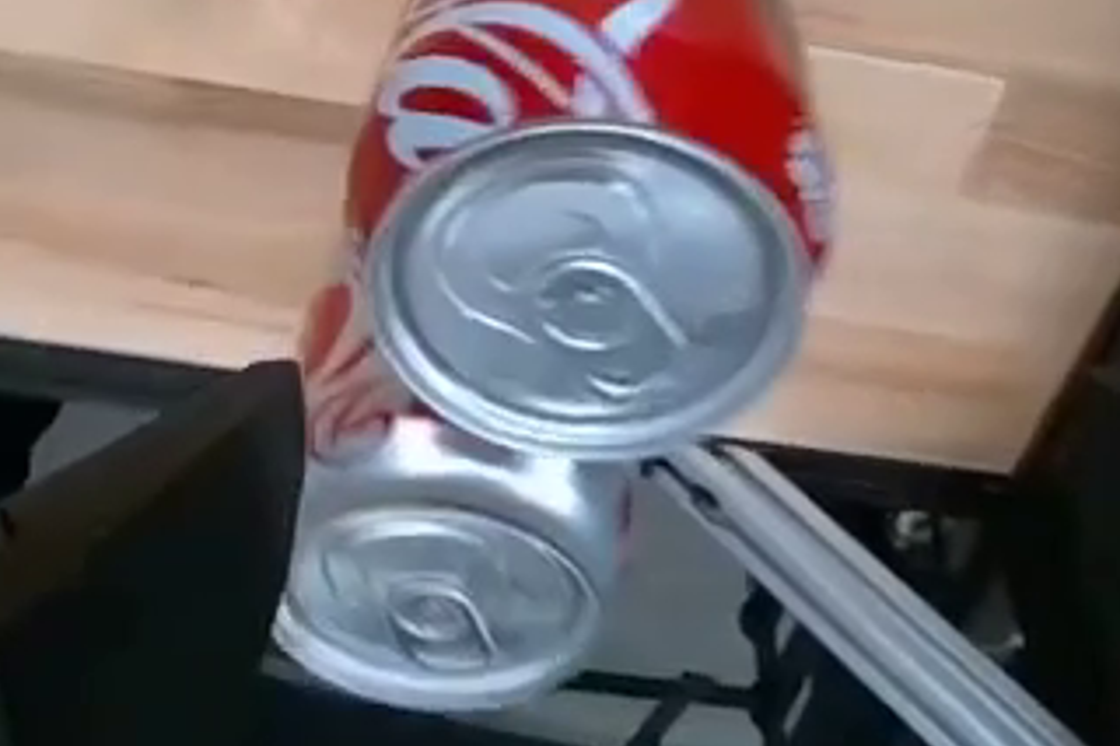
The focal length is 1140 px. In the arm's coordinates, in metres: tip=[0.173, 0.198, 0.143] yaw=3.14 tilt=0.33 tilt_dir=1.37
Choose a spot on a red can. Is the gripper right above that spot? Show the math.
Red can: at (603, 110)
Where the gripper would land: (712, 204)
Gap right in the picture ≈ -0.013 m
Gap up in the picture ≈ 0.010 m
Picture right, in the arm's axes = (cos(yaw), sin(yaw)) = (cos(3.14), sin(3.14)) = (-1.000, 0.002)
Picture up, in the arm's axes = (-sin(yaw), cos(yaw)) = (-0.002, -1.000)
Move = gap right · picture right + gap up · picture up = -0.013 · (-1.000, 0.002) + 0.010 · (-0.002, -1.000) = (0.013, -0.010) m
Goal = tip + move = (0.173, 0.198) + (0.013, -0.010) = (0.186, 0.188) m
Length of the move = √(0.013² + (-0.010)²) = 0.016 m
Lined up (within 0.02 m)? 0.016 < 0.02, so yes
